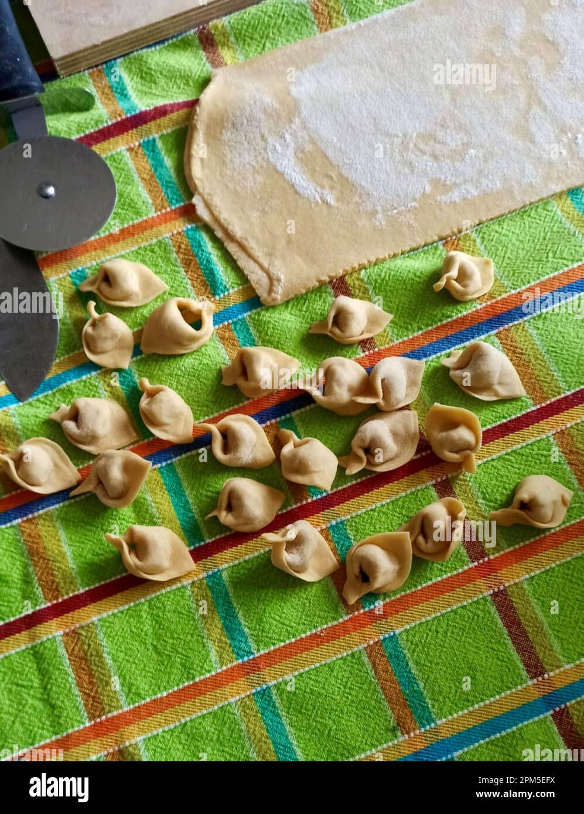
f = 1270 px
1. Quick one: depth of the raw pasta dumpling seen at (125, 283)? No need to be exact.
650 mm
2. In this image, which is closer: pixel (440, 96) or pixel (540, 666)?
pixel (540, 666)
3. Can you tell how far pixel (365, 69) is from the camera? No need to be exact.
703 mm
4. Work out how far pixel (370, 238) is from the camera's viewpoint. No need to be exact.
670 mm
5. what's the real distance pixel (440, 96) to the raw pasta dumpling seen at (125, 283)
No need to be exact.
205 mm
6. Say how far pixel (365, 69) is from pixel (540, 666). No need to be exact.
336 mm
